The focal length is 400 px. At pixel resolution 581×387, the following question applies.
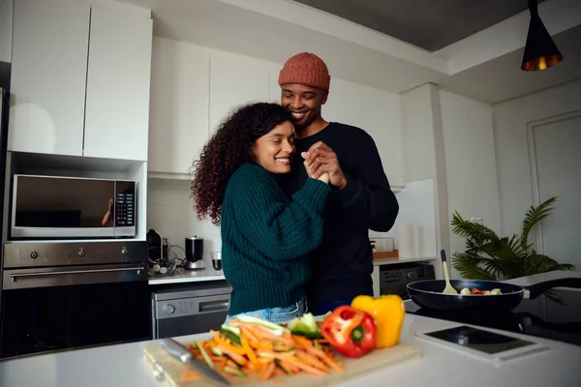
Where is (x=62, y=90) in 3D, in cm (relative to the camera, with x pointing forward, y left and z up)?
(195, 110, 50)

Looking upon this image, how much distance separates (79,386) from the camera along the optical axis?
0.58m

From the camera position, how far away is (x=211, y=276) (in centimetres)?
223

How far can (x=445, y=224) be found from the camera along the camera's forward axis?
3.54 metres

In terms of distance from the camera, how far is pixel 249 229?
3.01 ft

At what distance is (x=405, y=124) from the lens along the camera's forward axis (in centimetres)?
371

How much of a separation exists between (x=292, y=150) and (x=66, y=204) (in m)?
1.33

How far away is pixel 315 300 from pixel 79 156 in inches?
57.9

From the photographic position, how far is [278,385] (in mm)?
542

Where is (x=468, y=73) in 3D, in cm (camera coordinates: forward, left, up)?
(336, -149, 101)

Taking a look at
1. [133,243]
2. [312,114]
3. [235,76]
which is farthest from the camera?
[235,76]

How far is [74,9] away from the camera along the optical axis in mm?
2012

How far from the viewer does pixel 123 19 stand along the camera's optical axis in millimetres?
2133

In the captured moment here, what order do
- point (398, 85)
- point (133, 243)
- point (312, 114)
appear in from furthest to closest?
point (398, 85)
point (133, 243)
point (312, 114)

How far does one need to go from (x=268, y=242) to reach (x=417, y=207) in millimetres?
3001

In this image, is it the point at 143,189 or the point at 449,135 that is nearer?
the point at 143,189

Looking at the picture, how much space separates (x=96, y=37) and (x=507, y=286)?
2134 mm

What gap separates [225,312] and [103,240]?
75cm

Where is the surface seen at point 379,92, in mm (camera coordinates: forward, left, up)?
(3582, -790, 902)

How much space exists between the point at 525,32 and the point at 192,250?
281 cm

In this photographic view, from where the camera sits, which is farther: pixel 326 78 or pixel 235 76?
pixel 235 76

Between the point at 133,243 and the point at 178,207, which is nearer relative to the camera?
the point at 133,243

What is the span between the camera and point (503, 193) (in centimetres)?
425
